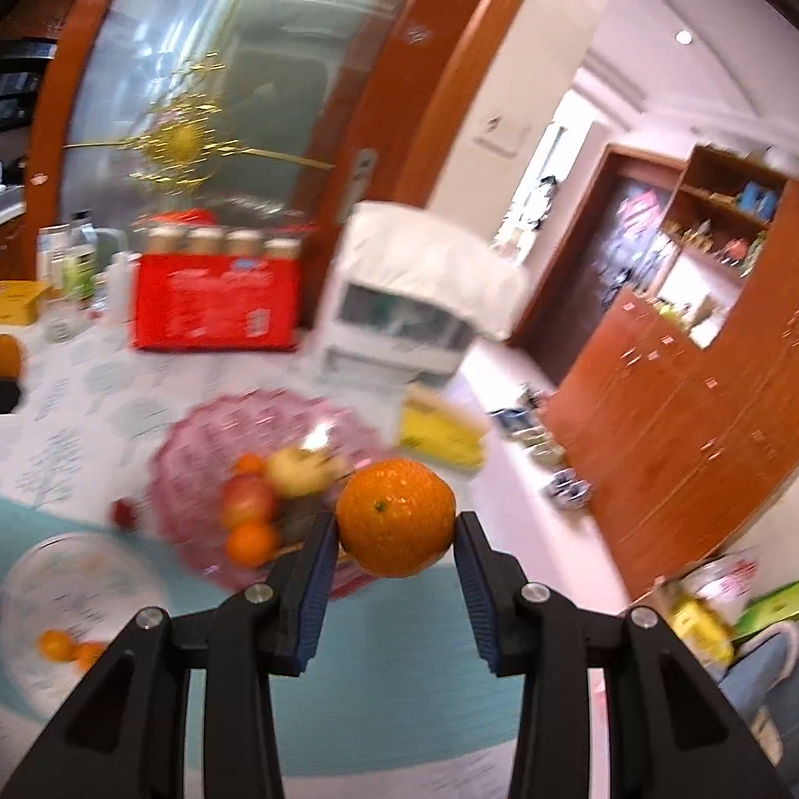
Query: the orange at pixel column 395, row 509 how wide
Measure in mm.
Result: 37 mm
